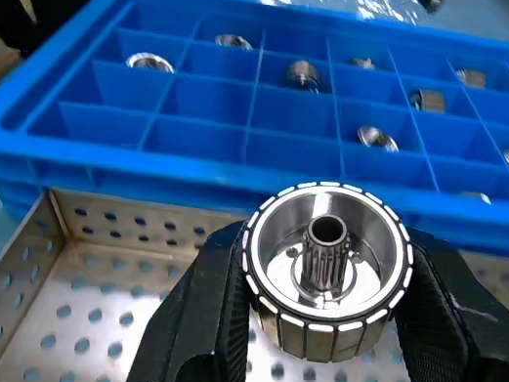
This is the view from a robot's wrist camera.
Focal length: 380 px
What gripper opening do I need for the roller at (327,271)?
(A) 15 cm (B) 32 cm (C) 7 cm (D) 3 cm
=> D
